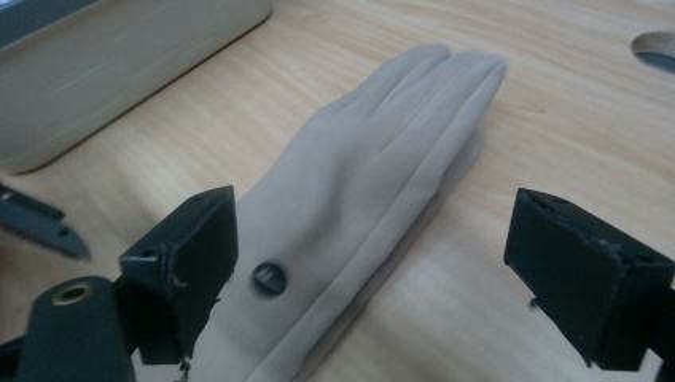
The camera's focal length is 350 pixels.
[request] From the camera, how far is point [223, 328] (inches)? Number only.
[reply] 5.5
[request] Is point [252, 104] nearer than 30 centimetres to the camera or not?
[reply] Yes.
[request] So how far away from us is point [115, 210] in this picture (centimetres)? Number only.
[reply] 20.8
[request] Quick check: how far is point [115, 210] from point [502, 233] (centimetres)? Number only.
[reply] 22.0
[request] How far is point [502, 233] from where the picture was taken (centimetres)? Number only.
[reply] 17.5
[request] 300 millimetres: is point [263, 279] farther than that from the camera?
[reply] No.
